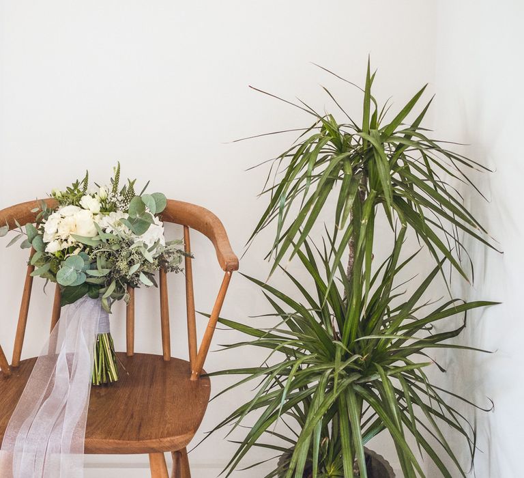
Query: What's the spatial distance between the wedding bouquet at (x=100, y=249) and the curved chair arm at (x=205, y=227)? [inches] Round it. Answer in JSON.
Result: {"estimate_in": 10}
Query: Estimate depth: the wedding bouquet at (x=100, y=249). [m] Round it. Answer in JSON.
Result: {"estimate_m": 1.57}
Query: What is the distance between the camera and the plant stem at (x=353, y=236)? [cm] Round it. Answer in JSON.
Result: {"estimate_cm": 157}
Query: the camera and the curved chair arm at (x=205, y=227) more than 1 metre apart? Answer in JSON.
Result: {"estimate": true}
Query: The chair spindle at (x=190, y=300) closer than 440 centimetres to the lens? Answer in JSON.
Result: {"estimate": true}
